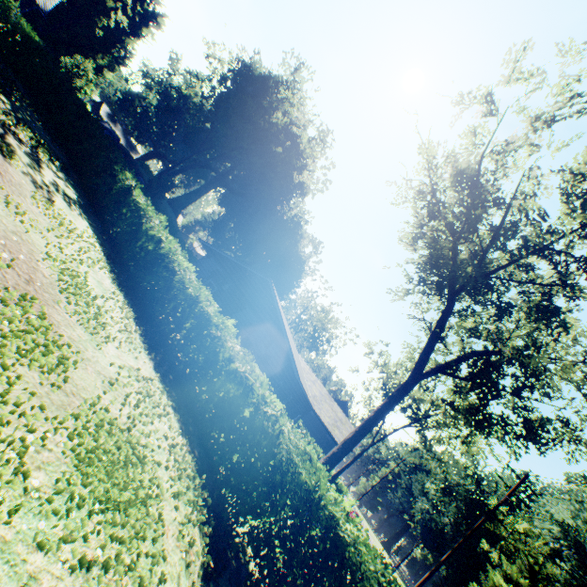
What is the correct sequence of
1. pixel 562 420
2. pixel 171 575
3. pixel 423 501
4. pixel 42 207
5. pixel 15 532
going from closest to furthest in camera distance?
pixel 15 532 → pixel 171 575 → pixel 42 207 → pixel 562 420 → pixel 423 501

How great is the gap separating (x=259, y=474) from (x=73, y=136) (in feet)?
67.1

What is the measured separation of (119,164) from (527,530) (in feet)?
235

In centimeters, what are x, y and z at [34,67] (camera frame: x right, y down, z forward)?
(-1579, -1378, 1827)

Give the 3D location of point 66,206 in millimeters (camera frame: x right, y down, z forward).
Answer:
(-8109, -3109, 10732)

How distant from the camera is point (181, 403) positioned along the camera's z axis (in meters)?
9.11

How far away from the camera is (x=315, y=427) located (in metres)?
56.1

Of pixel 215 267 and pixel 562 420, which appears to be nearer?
pixel 562 420

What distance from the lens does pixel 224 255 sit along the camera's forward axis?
2106 cm

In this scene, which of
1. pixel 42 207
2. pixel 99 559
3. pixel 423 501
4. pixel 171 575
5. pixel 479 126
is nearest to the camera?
pixel 99 559

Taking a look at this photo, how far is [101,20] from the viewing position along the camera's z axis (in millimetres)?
48554

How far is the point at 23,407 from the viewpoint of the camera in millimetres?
3801

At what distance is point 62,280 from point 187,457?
507 cm

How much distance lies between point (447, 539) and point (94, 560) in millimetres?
81396

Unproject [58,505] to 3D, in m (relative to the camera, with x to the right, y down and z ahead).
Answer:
(-2.70, 2.43, 3.48)

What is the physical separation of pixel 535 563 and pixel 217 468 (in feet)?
187

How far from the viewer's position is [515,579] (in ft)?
130

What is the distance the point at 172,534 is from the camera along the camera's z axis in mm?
5095

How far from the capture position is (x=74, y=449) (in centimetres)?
408

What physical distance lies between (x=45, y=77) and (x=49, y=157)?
1142 centimetres

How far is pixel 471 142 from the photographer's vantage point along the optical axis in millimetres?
16639

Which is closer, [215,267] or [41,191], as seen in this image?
[41,191]
